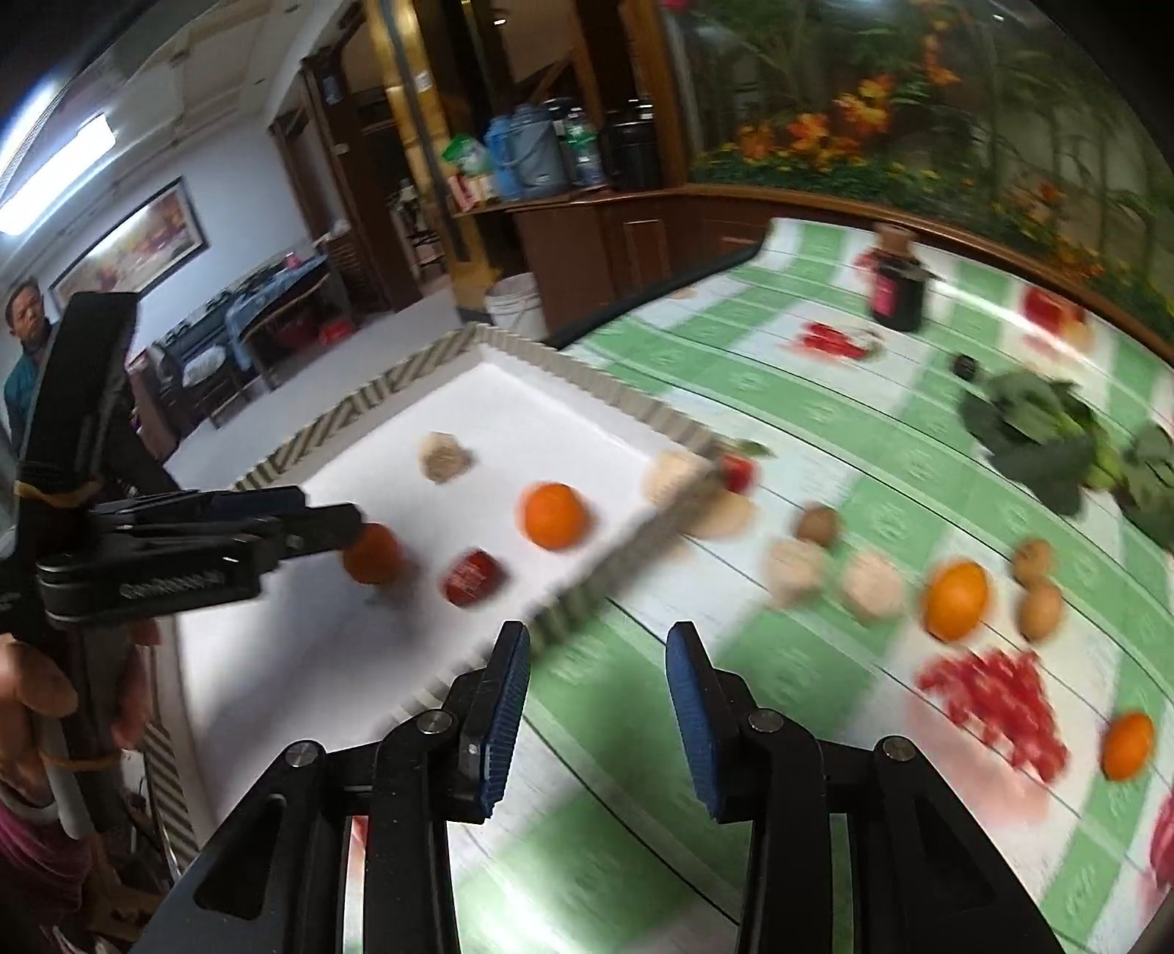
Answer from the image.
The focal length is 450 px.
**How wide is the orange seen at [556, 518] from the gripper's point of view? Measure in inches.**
1.2 in

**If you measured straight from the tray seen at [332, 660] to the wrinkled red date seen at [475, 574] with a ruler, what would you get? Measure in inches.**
3.4 in

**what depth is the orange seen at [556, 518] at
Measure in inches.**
7.8 in

